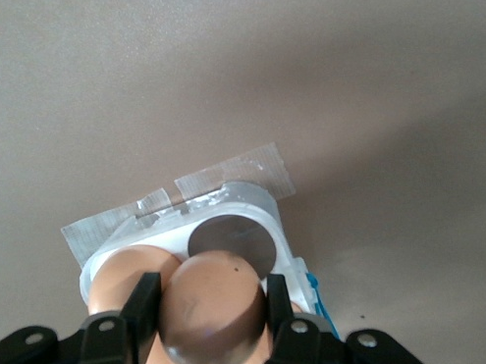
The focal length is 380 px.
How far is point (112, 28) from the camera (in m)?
0.181
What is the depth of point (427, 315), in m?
0.213
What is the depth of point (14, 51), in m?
0.187
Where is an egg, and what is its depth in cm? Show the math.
Position in the image: (212, 307)
Opposite edges: (165, 290), (259, 337)
Span in the image = √((259 - 165)² + (337 - 290)²) = 105 px
Physical span ≈ 3.9 cm
Depth = focal length × physical span / span in the image = 380 × 3.9 / 105 = 14.1 cm
